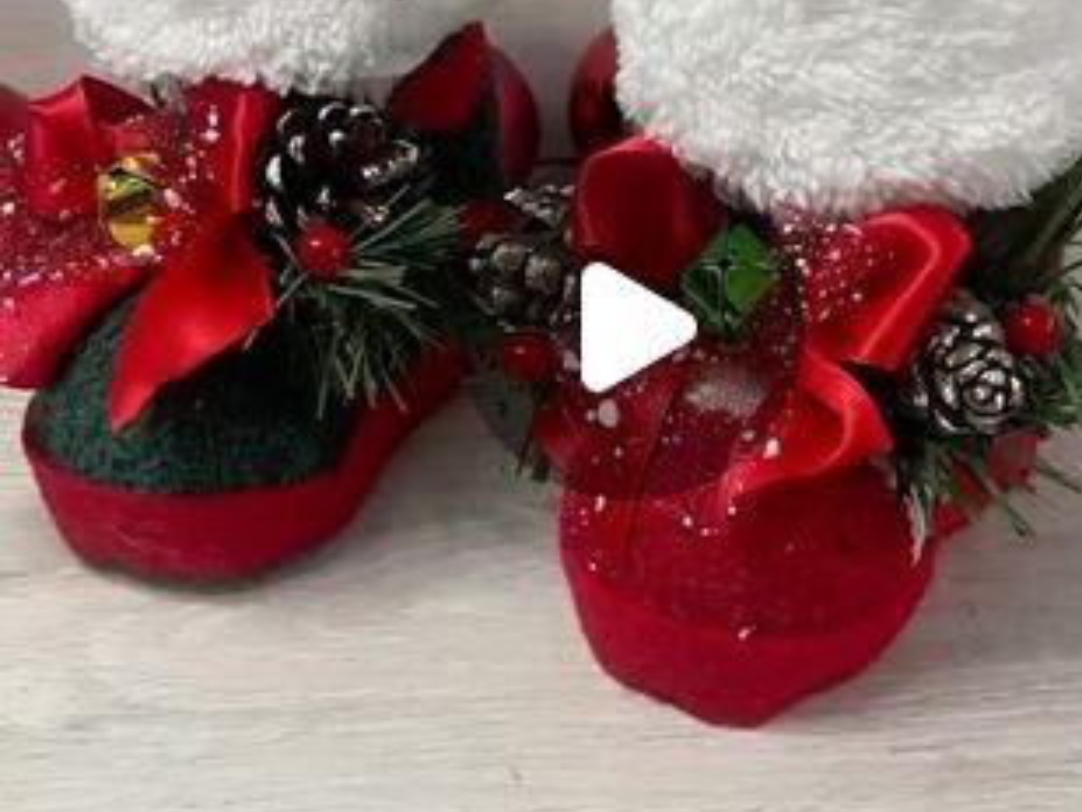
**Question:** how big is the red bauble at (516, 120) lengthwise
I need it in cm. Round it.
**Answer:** Approx. 3 centimeters.

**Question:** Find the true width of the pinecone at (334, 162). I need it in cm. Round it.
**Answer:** Approx. 3 centimeters.

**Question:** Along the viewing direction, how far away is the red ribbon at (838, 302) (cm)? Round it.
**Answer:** Approx. 56 centimeters.

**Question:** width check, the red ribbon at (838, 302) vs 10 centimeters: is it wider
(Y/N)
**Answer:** N.

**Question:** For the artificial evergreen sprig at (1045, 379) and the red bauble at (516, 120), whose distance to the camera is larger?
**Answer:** The red bauble.

